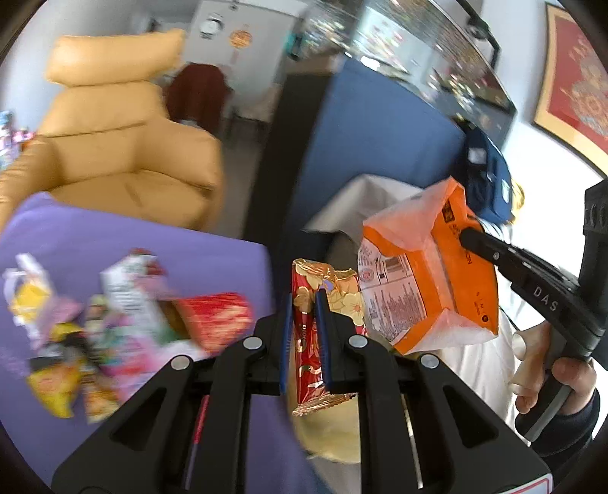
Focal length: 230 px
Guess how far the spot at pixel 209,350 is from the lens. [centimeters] 20.0 centimeters
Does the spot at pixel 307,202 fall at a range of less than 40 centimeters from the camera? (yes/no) no
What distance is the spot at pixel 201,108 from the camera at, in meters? 1.558 meters
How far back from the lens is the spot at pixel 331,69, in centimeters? 42.0 centimeters
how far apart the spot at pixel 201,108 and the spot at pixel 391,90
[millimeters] 1681 millimeters
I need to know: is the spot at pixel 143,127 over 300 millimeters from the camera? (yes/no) yes
